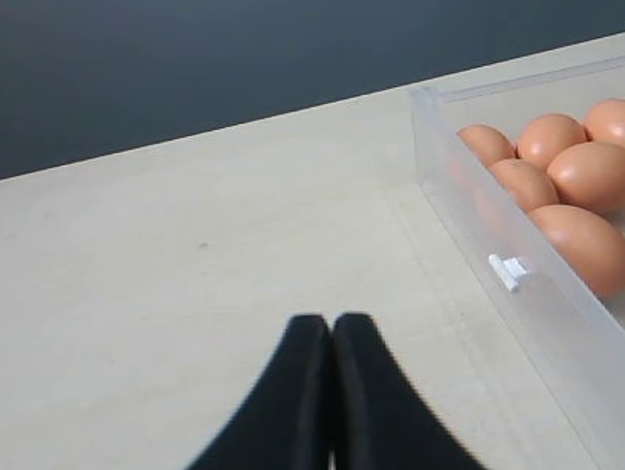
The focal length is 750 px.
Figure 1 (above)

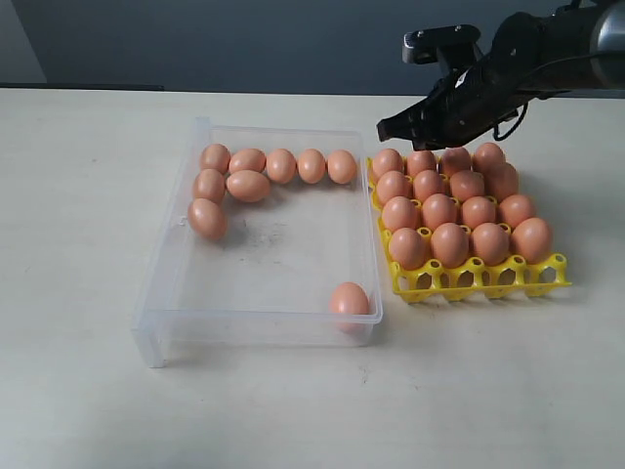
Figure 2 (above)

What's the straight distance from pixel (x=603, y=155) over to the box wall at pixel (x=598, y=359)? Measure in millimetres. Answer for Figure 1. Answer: 168 mm
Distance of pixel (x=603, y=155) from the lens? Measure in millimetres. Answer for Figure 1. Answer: 415 mm
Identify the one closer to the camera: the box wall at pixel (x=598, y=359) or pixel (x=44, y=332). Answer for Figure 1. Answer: the box wall at pixel (x=598, y=359)
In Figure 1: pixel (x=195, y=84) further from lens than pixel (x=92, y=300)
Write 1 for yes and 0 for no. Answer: 1
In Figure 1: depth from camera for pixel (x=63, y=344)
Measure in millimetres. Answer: 432 mm
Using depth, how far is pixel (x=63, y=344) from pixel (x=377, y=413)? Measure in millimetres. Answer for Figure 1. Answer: 377 mm
